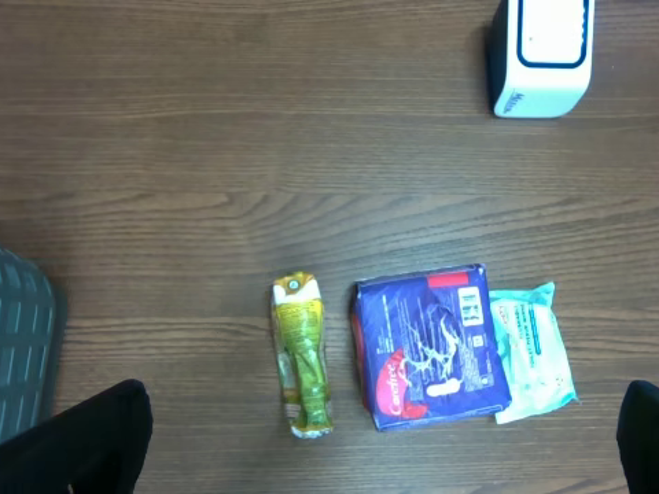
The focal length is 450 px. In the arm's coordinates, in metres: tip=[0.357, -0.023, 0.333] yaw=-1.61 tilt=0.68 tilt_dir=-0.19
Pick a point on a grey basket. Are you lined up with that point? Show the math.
Grey basket: at (0, 314)
Spot straight below the gripper: (333, 359)
Error right in the image ~ -0.238 m
Error up in the image ~ 0.031 m
Image right, in the arm's axes = (cos(yaw), sin(yaw)) = (cos(-1.61), sin(-1.61)) = (-0.039, -0.999)
Image up, in the arm's axes = (-sin(yaw), cos(yaw)) = (0.999, -0.039)
Move = error right * image right + error up * image up = -0.238 * (-0.039, -0.999) + 0.031 * (0.999, -0.039) = (0.040, 0.237) m
Goal = tip + move = (0.357, -0.023) + (0.040, 0.237) = (0.397, 0.214) m
Length of the move = sqrt(0.040**2 + 0.237**2) = 0.240 m
Lined up (within 0.02 m)? 0.240 >= 0.02, so no
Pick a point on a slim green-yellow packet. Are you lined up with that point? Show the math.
Slim green-yellow packet: at (297, 303)
Spot straight below the gripper: (333, 359)
Error right in the image ~ -0.034 m
Error up in the image ~ 0.047 m
Image right, in the arm's axes = (cos(yaw), sin(yaw)) = (cos(-1.61), sin(-1.61)) = (-0.039, -0.999)
Image up, in the arm's axes = (-sin(yaw), cos(yaw)) = (0.999, -0.039)
Move = error right * image right + error up * image up = -0.034 * (-0.039, -0.999) + 0.047 * (0.999, -0.039) = (0.048, 0.032) m
Goal = tip + move = (0.357, -0.023) + (0.048, 0.032) = (0.405, 0.009) m
Length of the move = sqrt(0.048**2 + 0.032**2) = 0.058 m
Lined up (within 0.02 m)? 0.058 >= 0.02, so no
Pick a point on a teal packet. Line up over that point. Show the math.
Teal packet: at (532, 350)
Spot straight below the gripper: (333, 359)
Error right in the image ~ 0.183 m
Error up in the image ~ 0.010 m
Image right, in the arm's axes = (cos(yaw), sin(yaw)) = (cos(-1.61), sin(-1.61)) = (-0.039, -0.999)
Image up, in the arm's axes = (-sin(yaw), cos(yaw)) = (0.999, -0.039)
Move = error right * image right + error up * image up = 0.183 * (-0.039, -0.999) + 0.010 * (0.999, -0.039) = (0.003, -0.183) m
Goal = tip + move = (0.357, -0.023) + (0.003, -0.183) = (0.360, -0.206) m
Length of the move = sqrt(0.003**2 + (-0.183)**2) = 0.183 m
Lined up to begin with (within 0.02 m)? 0.183 >= 0.02, so no
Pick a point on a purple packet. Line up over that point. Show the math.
Purple packet: at (427, 358)
Spot straight below the gripper: (333, 359)
Error right in the image ~ 0.077 m
Error up in the image ~ 0.003 m
Image right, in the arm's axes = (cos(yaw), sin(yaw)) = (cos(-1.61), sin(-1.61)) = (-0.039, -0.999)
Image up, in the arm's axes = (-sin(yaw), cos(yaw)) = (0.999, -0.039)
Move = error right * image right + error up * image up = 0.077 * (-0.039, -0.999) + 0.003 * (0.999, -0.039) = (0.000, -0.077) m
Goal = tip + move = (0.357, -0.023) + (0.000, -0.077) = (0.357, -0.100) m
Length of the move = sqrt(0.000**2 + (-0.077)**2) = 0.077 m
Lined up to begin with (within 0.02 m)? 0.077 >= 0.02, so no
